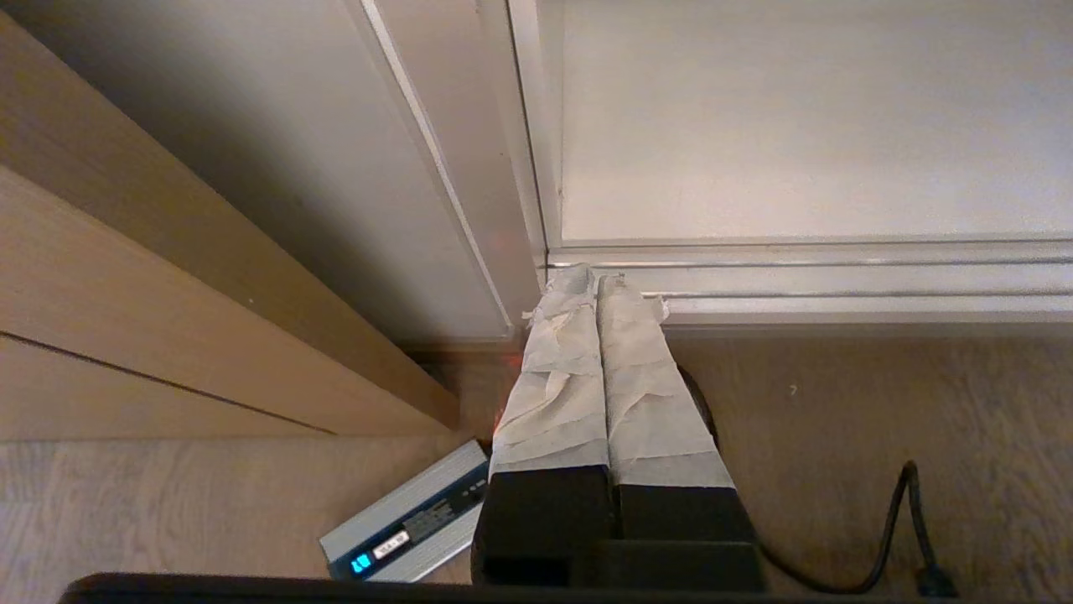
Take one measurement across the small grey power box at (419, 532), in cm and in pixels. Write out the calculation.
Real span ≈ 9.9 cm
Endpoints: (393, 491), (440, 564)
Apparent span = √((440 - 393)² + (564 - 491)²) = 87 px
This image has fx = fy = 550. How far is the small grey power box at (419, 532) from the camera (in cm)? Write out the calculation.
Distance = focal length × real span / apparent span = 550 × 9.9 / 87 = 62.6 cm
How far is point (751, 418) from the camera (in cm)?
69.7
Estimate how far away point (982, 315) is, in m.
0.663
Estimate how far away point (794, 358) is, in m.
0.720
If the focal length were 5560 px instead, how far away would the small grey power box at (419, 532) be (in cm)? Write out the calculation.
Distance = focal length × real span / apparent span = 5560 × 9.9 / 87 = 632.7 cm
